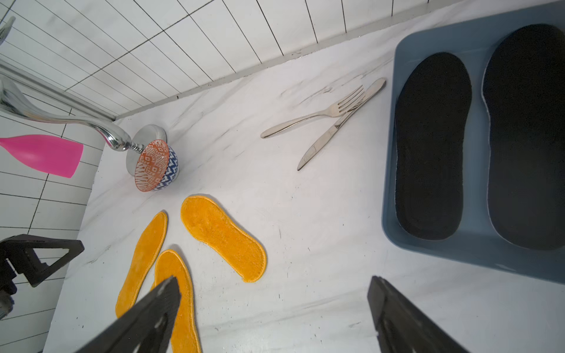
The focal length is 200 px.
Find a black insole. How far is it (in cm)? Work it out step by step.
Position in the image: (434, 98)
Endpoints: (422, 238), (437, 53)
Apparent size = sqrt((437 - 422)^2 + (238 - 53)^2) = 186 px
Actual size: about 24.0 cm
Depth = focal length * actual size / apparent size = 200 * 24.0 / 186 = 25.8 cm
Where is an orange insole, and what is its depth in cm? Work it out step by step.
Position in the image: (207, 221)
Endpoints: (213, 248), (235, 224)
Apparent size = sqrt((235 - 213)^2 + (248 - 224)^2) = 33 px
Actual size: about 6.0 cm
Depth = focal length * actual size / apparent size = 200 * 6.0 / 33 = 36.4 cm
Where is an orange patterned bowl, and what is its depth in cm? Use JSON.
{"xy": [165, 163], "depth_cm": 43.2}
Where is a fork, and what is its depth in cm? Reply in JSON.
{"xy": [338, 108], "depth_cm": 33.7}
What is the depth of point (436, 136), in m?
0.26
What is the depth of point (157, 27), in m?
0.42
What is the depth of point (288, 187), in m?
0.34
